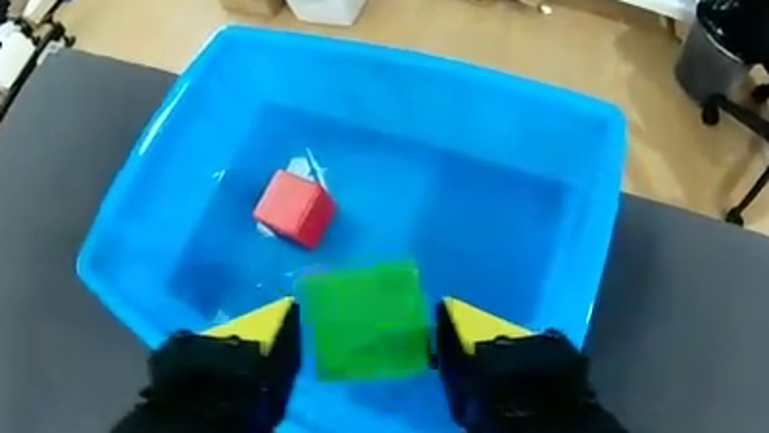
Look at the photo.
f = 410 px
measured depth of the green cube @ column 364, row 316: 9.7 centimetres
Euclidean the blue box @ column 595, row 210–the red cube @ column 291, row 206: 14.0 centimetres
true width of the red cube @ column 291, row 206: 4.0 centimetres
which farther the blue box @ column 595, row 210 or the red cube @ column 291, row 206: the red cube
